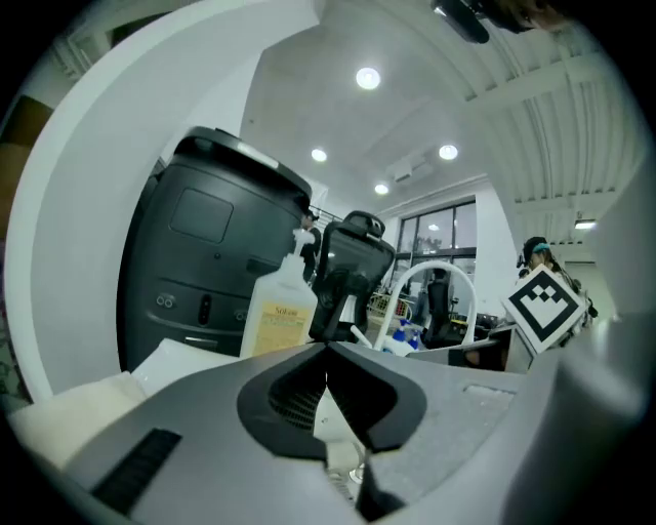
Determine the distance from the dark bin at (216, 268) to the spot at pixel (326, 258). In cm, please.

56.4 centimetres

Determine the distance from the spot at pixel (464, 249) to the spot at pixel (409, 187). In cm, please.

297.4 centimetres

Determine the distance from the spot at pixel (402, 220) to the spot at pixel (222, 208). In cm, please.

735.8 centimetres

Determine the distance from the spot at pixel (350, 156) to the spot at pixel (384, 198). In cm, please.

241.3 centimetres

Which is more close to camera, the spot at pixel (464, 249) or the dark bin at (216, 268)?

the dark bin at (216, 268)

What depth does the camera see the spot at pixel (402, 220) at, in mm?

6499 millimetres

